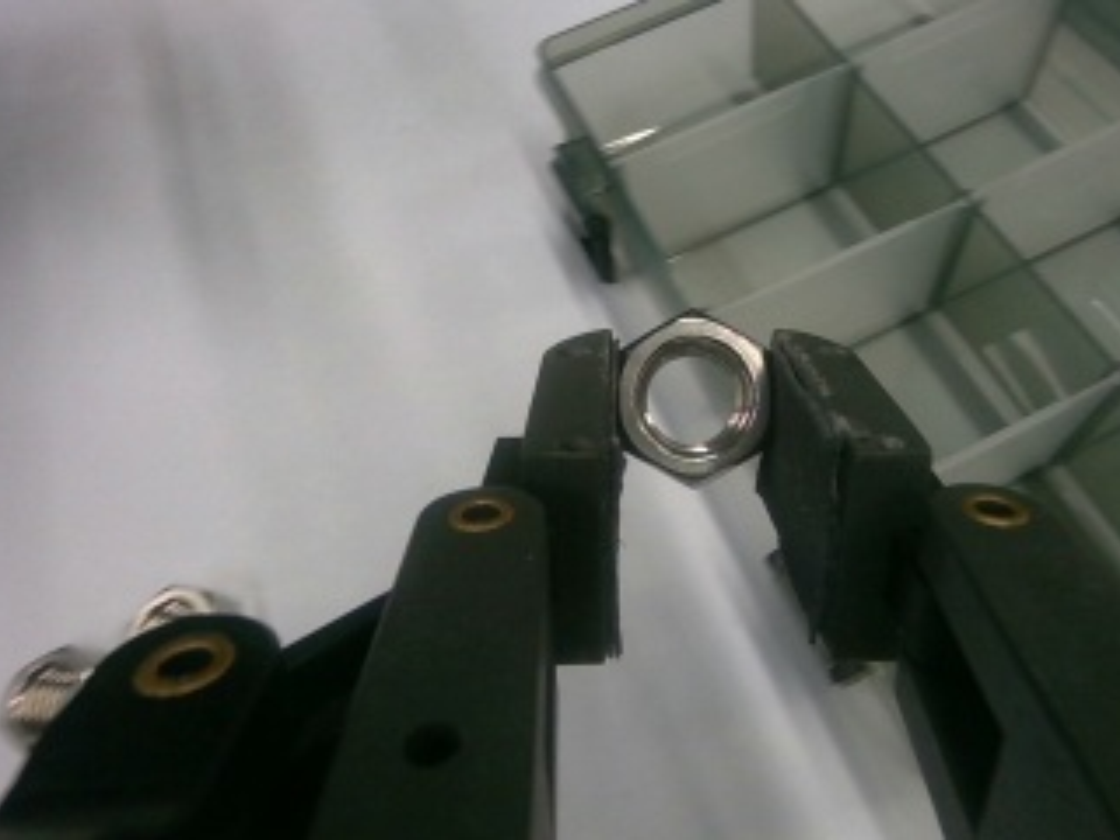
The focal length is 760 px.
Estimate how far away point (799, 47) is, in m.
0.199
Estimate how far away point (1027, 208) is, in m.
0.171
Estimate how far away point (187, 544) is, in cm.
19.5
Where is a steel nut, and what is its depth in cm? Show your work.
Location: (687, 337)
Edge pixels: (694, 313), (694, 484)
Apparent span = 484 - 313 = 171 px
Actual span: about 2.1 cm
Distance = focal length * actual span / apparent span = 760 * 2.1 / 171 = 9.3 cm
